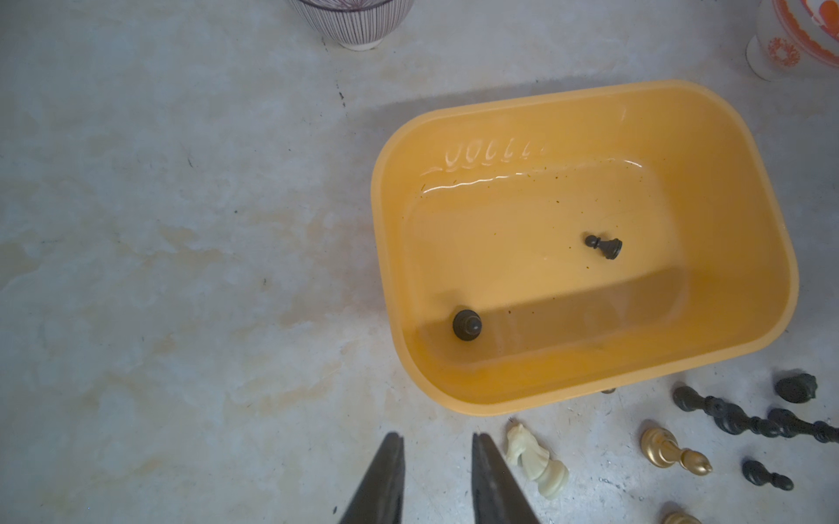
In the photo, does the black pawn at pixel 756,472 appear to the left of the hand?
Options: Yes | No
No
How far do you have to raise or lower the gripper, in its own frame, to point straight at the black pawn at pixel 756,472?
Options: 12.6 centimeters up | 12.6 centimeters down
12.6 centimeters down
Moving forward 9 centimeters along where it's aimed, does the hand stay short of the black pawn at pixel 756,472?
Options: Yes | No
No
